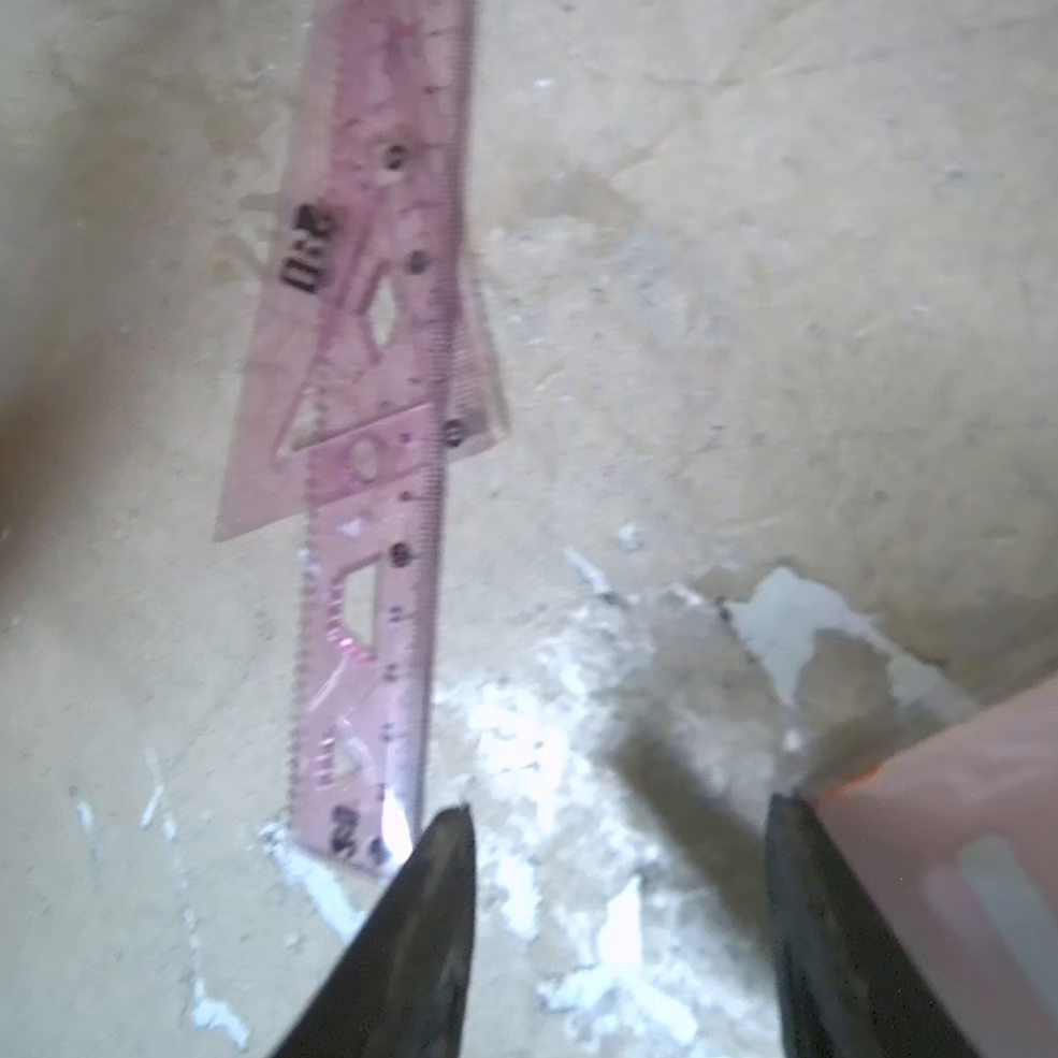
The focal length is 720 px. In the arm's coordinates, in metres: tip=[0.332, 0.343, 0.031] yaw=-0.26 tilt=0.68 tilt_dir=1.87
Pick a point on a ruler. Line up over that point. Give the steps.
Ruler: at (386, 400)
Where the gripper would land: (662, 801)
Gap right in the picture ≈ -0.054 m
Gap up in the picture ≈ 0.060 m
Picture right, in the arm's axes = (cos(yaw), sin(yaw)) = (cos(-0.26), sin(-0.26)) = (0.966, -0.257)
Picture up, in the arm's axes = (-sin(yaw), cos(yaw)) = (0.257, 0.966)
Move = gap right × picture right + gap up × picture up = -0.054 × (0.966, -0.257) + 0.060 × (0.257, 0.966) = (-0.037, 0.072) m
Goal = tip + move = (0.332, 0.343) + (-0.037, 0.072) = (0.295, 0.415) m
Length of the move = √((-0.037)² + 0.072²) = 0.081 m
Already lined up (within 0.02 m)? 0.081 ≥ 0.02, so no
